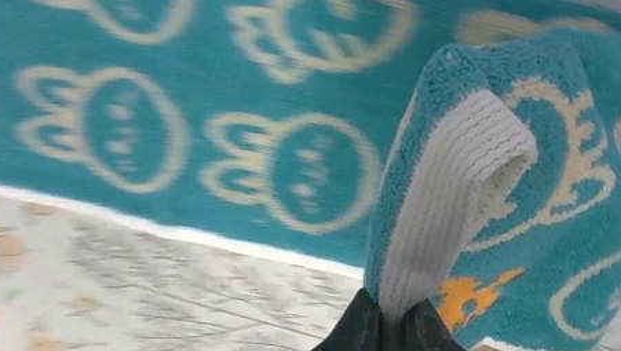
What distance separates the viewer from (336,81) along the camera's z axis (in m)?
0.23

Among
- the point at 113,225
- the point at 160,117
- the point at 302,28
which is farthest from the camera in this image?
the point at 113,225

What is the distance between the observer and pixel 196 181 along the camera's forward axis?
25.1 cm

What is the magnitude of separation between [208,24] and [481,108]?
0.13 metres

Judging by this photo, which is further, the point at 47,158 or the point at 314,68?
the point at 47,158

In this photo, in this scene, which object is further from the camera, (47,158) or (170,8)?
(47,158)

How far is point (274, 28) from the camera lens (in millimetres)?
221

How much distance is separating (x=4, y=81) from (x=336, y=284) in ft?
0.51

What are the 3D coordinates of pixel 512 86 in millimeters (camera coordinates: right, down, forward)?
(45, -20, 130)

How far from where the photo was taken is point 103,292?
292mm

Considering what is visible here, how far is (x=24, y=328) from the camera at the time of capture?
1.016 feet

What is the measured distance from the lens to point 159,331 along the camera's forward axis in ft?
0.97

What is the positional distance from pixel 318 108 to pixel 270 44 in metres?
0.03

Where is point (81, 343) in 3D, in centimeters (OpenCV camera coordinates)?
(-11.2, 8.4, 30.7)

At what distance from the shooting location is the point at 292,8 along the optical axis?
0.22m

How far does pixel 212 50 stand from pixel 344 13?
0.163ft

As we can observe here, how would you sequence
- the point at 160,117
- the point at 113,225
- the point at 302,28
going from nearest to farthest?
the point at 302,28 → the point at 160,117 → the point at 113,225

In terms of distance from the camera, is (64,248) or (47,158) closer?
(47,158)

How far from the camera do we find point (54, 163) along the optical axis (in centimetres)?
26.1

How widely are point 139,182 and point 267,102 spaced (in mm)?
65

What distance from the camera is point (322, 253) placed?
0.25 metres

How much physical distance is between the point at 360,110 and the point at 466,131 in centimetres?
11.4

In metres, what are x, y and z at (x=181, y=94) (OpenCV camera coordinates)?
(-0.048, -0.030, 0.237)
